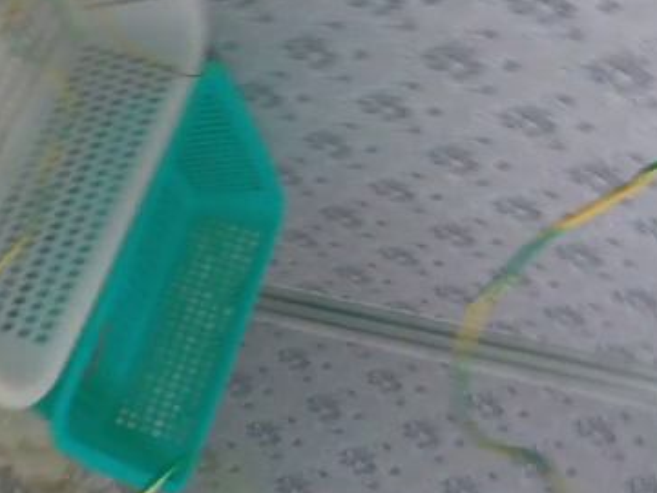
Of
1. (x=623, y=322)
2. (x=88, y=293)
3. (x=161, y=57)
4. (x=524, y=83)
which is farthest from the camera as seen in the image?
(x=623, y=322)

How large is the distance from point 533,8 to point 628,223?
0.829 ft

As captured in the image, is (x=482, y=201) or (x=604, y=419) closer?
(x=482, y=201)

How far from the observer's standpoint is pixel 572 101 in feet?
2.07

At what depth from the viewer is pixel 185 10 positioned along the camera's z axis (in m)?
0.57

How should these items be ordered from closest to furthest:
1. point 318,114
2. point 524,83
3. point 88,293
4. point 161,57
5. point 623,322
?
point 88,293 < point 161,57 < point 524,83 < point 318,114 < point 623,322

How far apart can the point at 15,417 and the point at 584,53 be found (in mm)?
559

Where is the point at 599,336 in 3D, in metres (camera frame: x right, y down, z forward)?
(0.319, 0.109, 0.877)

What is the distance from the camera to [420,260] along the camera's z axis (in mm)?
870

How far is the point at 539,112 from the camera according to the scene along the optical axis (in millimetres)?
649

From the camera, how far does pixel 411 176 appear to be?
76.3 cm

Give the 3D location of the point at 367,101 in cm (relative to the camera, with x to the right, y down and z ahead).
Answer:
(3.6, -13.7, 70.0)

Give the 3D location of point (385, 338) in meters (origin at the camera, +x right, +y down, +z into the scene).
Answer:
(0.077, 0.126, 0.983)

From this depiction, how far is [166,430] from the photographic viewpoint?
2.364 feet

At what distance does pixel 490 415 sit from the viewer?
0.91m

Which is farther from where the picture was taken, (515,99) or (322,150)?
(322,150)

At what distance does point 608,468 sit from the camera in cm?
84.8

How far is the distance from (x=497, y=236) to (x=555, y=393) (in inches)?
9.86

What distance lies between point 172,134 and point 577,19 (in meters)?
0.32

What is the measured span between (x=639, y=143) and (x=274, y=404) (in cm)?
54.5

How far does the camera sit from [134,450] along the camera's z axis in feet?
2.27

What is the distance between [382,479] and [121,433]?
335mm

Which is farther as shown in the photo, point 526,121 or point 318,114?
point 318,114
